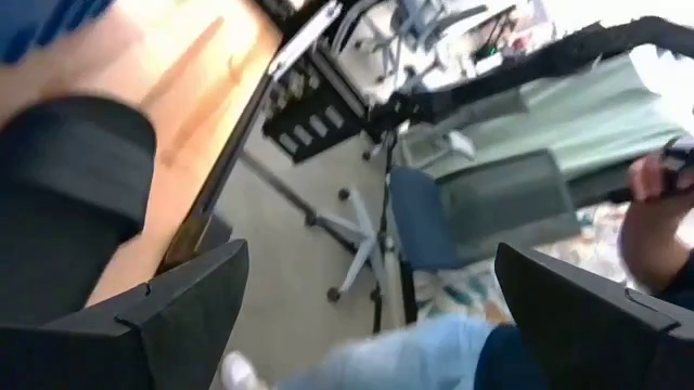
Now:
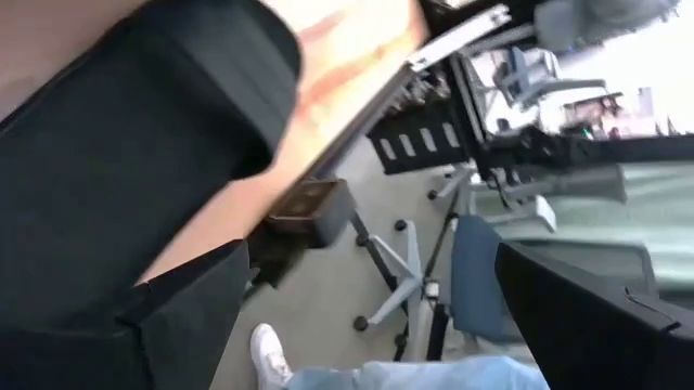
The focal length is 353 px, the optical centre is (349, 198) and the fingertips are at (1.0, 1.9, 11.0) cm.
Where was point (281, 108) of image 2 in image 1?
[137, 184]
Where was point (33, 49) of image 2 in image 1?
out of view
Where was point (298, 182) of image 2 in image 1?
[185, 220]
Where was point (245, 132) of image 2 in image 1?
[112, 216]
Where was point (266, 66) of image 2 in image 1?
[113, 155]
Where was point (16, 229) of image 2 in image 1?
out of view
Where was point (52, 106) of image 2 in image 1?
out of view
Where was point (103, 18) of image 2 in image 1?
out of view
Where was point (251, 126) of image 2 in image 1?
[113, 212]
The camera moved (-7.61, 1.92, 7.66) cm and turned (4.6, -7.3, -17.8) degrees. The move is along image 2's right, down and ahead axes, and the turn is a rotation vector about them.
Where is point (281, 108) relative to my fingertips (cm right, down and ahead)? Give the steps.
Match in image 1: (137, 184)
Lens distortion: small
With the camera's turn undone = (137, 184) rotated by (-4.6, 7.3, 17.8) degrees = (204, 159)
Disparity in x = 204 − 281 = -77 px
Pixels from centre = 204 − 349 = -145 px
Depth = (focal length × move right − pixels from centre × move ahead) ÷ disparity = (353 × (-7.61) − (-145) × 7.66) ÷ (-77) = (-2686.33 − (-1110.7)) ÷ (-77) = -1575.63 ÷ (-77) = 20.5 cm
Right of the camera = (x − centre x) × depth ÷ focal length = (281 − 349) × 20.5 ÷ 353 = -3.9 cm
Down from the camera = (y − centre y) × depth ÷ focal length = (108 − 198) × 20.5 ÷ 353 = -5.2 cm
From the fingertips = (right, down, depth) − fingertips = (-3.9, -5.2, 20.5) − (1.0, 1.9, 11.0) = (-4.9, -7.1, 9.5) cm
If I closed now, would that point be between the fingertips? no
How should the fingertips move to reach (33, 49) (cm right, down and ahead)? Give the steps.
Match in image 1: out of view, so can't triangulate
Depth by eye ≈ 15.9 cm
Right of the camera ≈ -14.4 cm
Down from the camera ≈ -6.8 cm
From the fingertips = (right, down, depth) − fingertips = (-14.4, -6.8, 15.9) − (1.0, 1.9, 11.0) = (-15.4, -8.7, 4.9) cm
If I closed now, would that point be between the fingertips? no
